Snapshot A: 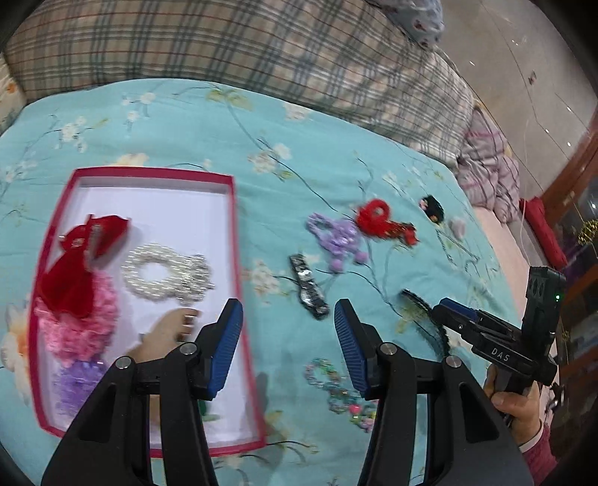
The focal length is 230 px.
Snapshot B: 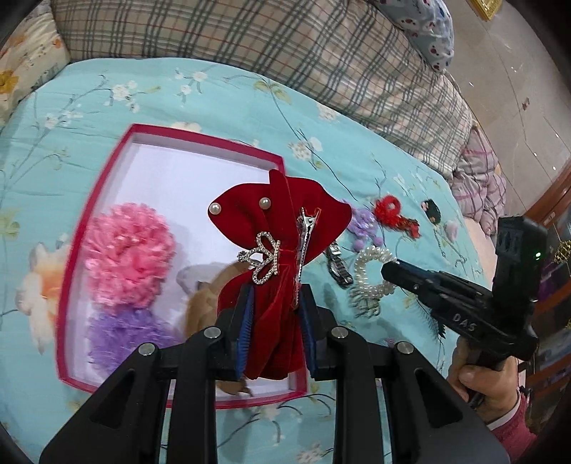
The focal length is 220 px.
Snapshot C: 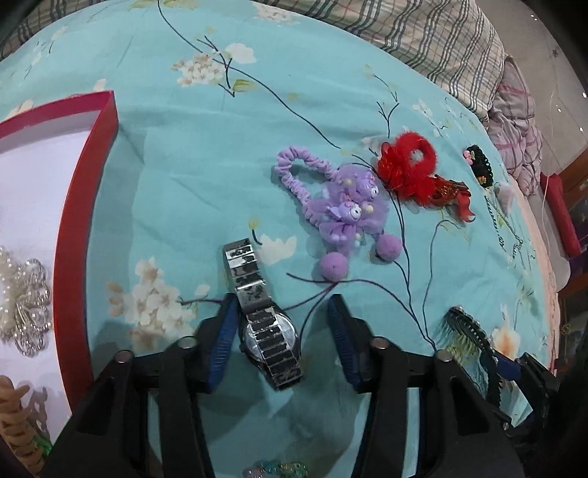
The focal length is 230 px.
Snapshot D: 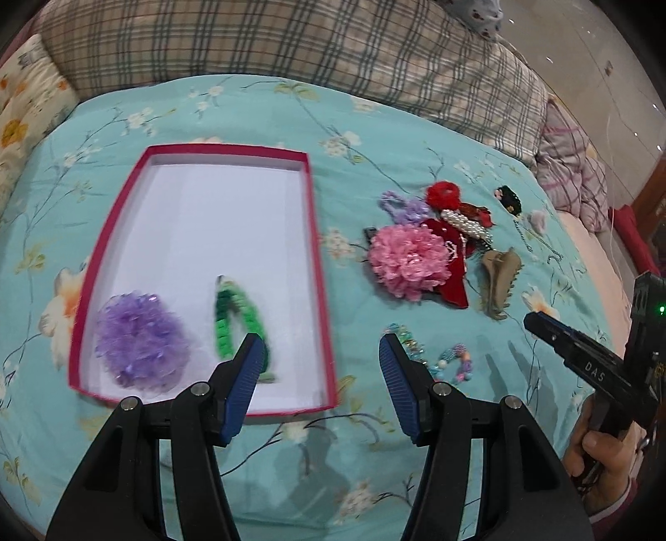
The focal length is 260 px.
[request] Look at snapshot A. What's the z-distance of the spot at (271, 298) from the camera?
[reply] About 241 millimeters.
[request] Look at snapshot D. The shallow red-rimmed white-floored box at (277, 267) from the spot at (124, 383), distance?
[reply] About 175 millimeters apart.
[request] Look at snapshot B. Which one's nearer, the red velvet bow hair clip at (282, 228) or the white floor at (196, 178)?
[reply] The red velvet bow hair clip is closest.
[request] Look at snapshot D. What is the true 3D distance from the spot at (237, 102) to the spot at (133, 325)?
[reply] Looks like 354 millimeters.
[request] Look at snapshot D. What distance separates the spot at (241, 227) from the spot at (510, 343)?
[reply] Somewhere around 330 millimeters.
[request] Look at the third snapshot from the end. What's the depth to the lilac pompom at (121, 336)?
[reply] Close to 118 millimeters.
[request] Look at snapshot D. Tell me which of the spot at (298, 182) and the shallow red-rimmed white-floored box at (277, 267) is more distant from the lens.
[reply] My answer is the spot at (298, 182).
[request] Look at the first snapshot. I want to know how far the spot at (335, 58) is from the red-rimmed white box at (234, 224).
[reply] Roughly 412 millimeters in a straight line.
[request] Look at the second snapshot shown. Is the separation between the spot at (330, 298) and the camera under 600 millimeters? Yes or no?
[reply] Yes.
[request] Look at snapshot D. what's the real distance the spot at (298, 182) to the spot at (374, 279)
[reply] 152 millimeters
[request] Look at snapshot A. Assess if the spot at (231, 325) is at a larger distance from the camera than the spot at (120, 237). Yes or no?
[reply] No.
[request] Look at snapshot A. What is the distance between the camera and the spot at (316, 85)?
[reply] Around 385 millimeters.
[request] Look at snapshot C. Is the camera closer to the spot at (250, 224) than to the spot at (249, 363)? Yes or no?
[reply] No.
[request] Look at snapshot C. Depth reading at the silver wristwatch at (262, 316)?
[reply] It's 109 millimeters away.
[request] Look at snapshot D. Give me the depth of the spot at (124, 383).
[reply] About 145 millimeters from the camera.
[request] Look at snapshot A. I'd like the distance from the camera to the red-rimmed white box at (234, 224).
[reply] 232 millimeters or so.
